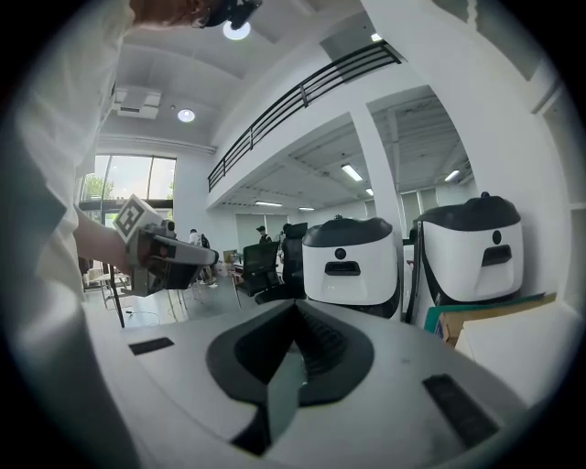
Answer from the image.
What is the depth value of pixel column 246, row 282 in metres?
Somewhere near 1.55 metres.
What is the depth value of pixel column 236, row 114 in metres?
Somewhere near 3.19 metres.
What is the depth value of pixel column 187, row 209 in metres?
Somewhere near 4.04 metres.
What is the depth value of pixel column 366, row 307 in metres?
Somewhere near 0.56 metres.
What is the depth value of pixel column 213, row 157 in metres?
Somewhere near 4.44 metres.
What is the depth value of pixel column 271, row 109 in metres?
Somewhere near 2.28 metres.
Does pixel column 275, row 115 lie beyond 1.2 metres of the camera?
Yes.
